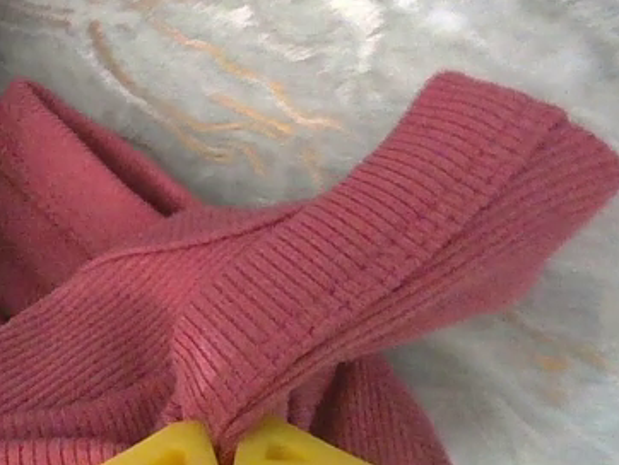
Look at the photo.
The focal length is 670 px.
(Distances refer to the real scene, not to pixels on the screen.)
A straight line from the spot at pixel (180, 164) to the spot at pixel (529, 404) would be 96 millimeters long.
The spot at pixel (358, 149) sits 154 millimeters from the camera.
The actual distance between the spot at pixel (457, 142) and the spot at pixel (358, 149) is close to 56 millimeters.
The camera is separated from the spot at pixel (500, 147) by 98 millimeters.
The spot at pixel (457, 142) sits 98 millimeters from the camera.
Of the spot at pixel (206, 224) and the spot at pixel (161, 144), the shallower in depth is the spot at pixel (206, 224).
The spot at pixel (500, 147) and the spot at pixel (206, 224) sit about 52 millimeters from each other.
